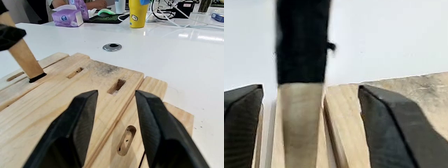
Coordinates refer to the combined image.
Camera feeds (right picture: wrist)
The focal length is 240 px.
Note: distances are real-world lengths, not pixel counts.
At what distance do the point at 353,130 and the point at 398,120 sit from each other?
3.53 inches

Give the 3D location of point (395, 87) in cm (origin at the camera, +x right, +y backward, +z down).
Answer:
(4.6, -19.4, 0.3)

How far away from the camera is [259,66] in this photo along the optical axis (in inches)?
9.82

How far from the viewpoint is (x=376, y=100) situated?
0.085 m

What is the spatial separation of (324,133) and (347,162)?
2.7 centimetres

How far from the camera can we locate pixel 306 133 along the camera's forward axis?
6.5 centimetres

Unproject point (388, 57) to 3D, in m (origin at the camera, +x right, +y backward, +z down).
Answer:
(0.058, -0.271, -0.030)

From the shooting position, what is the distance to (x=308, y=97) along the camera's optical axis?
0.207 feet

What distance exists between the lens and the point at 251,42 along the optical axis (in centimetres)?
28.8

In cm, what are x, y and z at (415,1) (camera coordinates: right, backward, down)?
(12.6, -39.5, -13.4)

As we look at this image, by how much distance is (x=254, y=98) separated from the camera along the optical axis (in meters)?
0.089

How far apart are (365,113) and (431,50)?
0.215 meters

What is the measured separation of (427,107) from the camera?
18.0 centimetres

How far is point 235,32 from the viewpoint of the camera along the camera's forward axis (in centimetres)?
30.8

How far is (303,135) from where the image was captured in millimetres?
66
